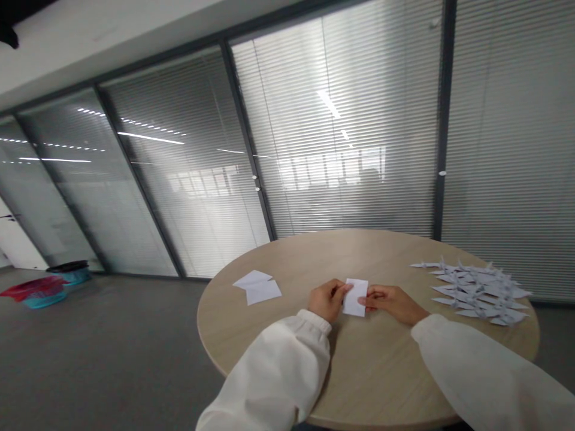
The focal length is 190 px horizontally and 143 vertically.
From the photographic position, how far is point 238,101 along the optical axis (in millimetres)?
1205

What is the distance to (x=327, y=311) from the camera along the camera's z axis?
1.086ft

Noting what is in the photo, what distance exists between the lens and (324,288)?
0.367 meters

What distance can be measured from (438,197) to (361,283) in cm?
96.3

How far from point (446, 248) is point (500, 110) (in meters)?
0.931

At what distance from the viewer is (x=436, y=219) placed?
1021mm

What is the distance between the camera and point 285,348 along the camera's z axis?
0.284 metres

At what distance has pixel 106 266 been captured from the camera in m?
2.718

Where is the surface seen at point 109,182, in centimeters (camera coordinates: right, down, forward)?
(-178.6, -44.2, 221.0)

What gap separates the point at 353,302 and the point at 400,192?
0.952 m

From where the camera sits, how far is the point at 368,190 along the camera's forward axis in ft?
4.333

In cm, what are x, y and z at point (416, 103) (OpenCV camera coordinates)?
(65.6, -75.6, 89.8)

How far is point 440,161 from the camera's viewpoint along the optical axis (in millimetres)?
927

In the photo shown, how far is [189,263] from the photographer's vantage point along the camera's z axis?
222.4 centimetres

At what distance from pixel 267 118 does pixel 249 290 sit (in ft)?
4.151

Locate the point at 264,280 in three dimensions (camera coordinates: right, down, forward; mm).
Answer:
(-67, 264, 596)
